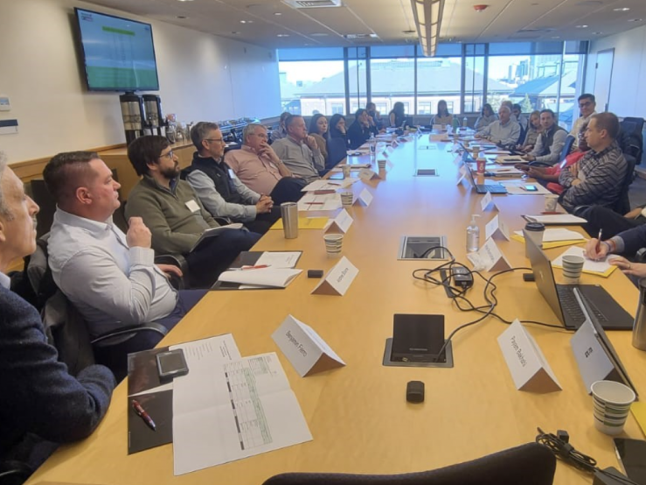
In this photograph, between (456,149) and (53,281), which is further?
(456,149)

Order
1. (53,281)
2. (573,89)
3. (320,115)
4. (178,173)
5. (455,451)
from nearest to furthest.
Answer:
(455,451), (53,281), (178,173), (320,115), (573,89)

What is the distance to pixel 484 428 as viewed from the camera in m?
1.08

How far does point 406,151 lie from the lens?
252 inches

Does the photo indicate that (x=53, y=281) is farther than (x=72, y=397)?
Yes

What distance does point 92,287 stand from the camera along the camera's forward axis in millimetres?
1836

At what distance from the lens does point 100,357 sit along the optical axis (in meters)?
1.92

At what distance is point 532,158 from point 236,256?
4903 mm

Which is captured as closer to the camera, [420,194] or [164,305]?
[164,305]

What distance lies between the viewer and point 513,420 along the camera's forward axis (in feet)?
3.60

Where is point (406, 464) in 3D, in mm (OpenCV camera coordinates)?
(170, 441, 995)

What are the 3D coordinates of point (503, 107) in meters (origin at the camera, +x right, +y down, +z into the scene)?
(3.00, -2.24, 8.11)

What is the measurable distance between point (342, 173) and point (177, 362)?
3.45 metres

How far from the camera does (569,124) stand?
12.5 meters

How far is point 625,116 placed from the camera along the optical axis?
9.39 meters

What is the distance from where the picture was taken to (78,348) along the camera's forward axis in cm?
176

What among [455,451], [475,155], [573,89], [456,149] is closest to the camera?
[455,451]

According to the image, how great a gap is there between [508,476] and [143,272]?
1703 millimetres

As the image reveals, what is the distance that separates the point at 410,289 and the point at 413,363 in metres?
0.52

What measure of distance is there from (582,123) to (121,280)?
494 cm

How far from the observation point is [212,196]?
12.3 ft

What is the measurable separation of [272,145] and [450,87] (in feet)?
29.4

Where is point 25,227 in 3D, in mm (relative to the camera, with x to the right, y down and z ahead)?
(-761, -40, 1388)
